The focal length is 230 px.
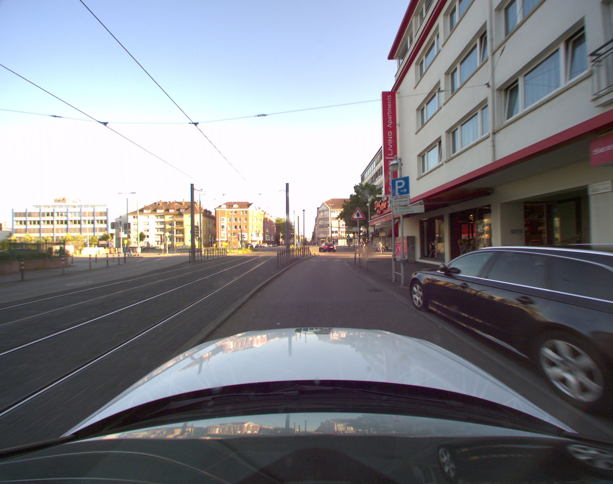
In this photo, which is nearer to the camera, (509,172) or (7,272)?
(509,172)

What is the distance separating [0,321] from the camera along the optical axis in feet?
15.0

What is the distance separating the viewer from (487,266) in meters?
3.26

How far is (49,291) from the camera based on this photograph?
8.08m

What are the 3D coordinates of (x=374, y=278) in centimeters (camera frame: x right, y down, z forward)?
(254, 150, 912)

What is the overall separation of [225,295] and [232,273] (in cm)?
515

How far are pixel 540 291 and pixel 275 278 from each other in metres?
8.55

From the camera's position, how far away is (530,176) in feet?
22.6

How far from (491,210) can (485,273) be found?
267 inches

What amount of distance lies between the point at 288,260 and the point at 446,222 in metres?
9.92

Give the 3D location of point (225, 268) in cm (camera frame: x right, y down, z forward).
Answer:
(-513, 162, 1375)

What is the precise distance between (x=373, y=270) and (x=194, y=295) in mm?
8407

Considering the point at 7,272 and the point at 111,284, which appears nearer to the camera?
the point at 111,284

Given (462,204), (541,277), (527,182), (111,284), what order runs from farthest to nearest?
1. (462,204)
2. (111,284)
3. (527,182)
4. (541,277)

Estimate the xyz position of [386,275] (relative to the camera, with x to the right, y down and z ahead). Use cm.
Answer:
(329, 150, 992)

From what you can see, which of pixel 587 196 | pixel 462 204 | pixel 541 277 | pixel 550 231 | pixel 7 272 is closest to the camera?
pixel 541 277

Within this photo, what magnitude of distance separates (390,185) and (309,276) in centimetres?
515

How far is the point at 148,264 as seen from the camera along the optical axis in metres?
18.5

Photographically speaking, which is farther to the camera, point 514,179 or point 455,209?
point 455,209

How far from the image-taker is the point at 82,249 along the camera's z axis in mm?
47857

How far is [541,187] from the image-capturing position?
657 cm

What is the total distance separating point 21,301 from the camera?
6.15 meters

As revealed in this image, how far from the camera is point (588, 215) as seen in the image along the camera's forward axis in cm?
540
